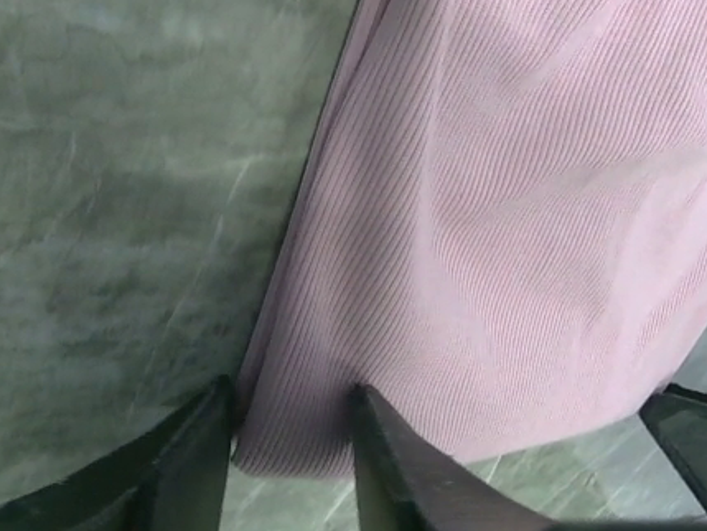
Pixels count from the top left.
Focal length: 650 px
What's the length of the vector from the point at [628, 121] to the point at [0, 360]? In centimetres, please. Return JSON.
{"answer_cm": 14.5}

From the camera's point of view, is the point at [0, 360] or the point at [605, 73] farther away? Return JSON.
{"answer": "point at [605, 73]"}

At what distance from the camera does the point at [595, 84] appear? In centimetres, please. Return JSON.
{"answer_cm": 15.0}

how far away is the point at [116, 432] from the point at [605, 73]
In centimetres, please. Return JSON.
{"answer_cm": 13.4}

